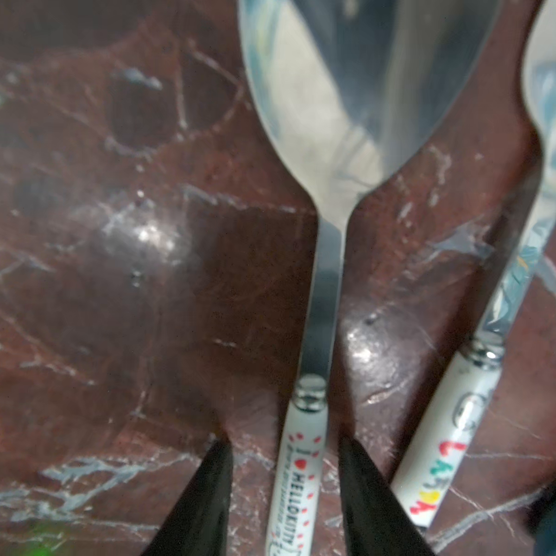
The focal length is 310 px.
Operator: Is the Hello Kitty spoon at (323, 269)'s center x pixel coordinate less than the lettered fork at (514, 288)'s?
Robot: yes
Operator: Counting the lettered fork at (514, 288) and the Hello Kitty spoon at (323, 269), how many lie further right in the image than the Hello Kitty spoon at (323, 269): one or none?
Robot: one
